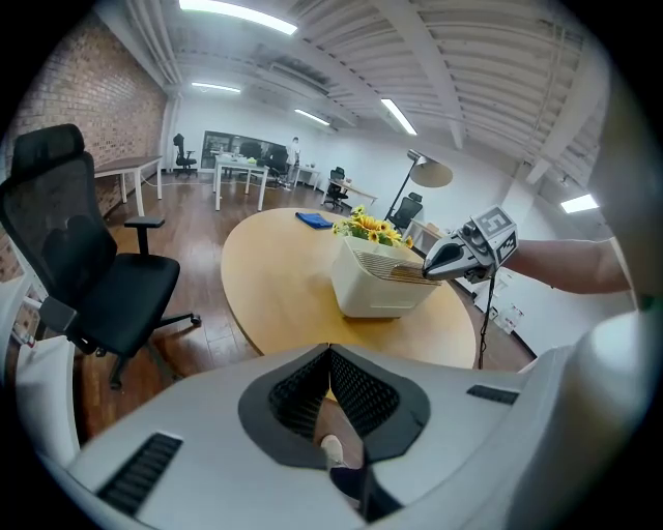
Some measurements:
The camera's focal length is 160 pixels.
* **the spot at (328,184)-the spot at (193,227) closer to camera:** the spot at (193,227)
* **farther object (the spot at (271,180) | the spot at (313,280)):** the spot at (271,180)
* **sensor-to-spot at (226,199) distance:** 8 feet
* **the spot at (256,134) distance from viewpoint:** 13 feet
